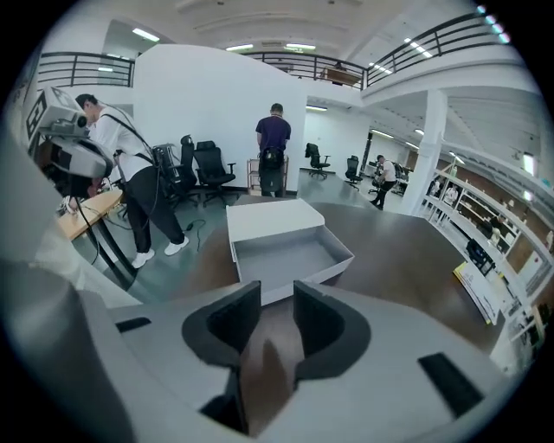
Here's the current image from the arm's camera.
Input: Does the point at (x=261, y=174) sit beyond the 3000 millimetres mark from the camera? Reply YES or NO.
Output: NO.
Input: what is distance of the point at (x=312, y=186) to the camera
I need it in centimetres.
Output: Approx. 344.4 centimetres.
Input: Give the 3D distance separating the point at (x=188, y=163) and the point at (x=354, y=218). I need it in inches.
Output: Approx. 93.1 inches.
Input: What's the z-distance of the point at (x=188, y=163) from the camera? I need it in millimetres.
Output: Approx. 1795 millimetres.
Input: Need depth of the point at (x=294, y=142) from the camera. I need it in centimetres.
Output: Approx. 210.4 centimetres.
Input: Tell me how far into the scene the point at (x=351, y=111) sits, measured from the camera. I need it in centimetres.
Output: Approx. 353.0 centimetres.
